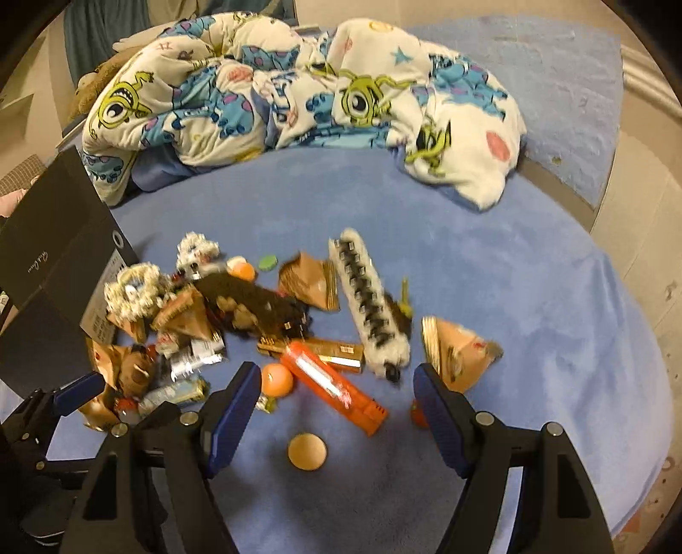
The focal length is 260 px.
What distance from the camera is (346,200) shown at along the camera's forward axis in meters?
0.34

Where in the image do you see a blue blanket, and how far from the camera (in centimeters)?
(490, 264), 22.1 centimeters

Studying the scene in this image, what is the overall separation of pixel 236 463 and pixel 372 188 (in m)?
0.36

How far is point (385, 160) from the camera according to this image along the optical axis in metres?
0.42

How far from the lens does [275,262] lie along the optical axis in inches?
10.55

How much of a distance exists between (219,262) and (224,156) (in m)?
0.42

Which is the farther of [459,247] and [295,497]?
[459,247]

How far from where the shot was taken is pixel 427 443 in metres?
0.14

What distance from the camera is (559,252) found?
21.4 centimetres

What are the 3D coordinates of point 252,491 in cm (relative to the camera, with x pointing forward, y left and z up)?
(12.9, 5.5, -13.0)

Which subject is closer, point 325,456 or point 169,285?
point 325,456

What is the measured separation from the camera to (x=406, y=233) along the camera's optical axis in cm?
27.2

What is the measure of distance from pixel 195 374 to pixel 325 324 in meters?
0.12

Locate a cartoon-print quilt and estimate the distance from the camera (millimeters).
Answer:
(298, 94), 517 millimeters

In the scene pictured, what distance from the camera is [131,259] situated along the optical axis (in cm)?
31.2

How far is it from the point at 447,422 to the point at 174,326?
21.1cm

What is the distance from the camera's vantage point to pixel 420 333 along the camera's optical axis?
7.49 inches

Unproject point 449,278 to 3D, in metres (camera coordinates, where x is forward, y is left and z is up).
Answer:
(0.220, -0.102, 0.014)
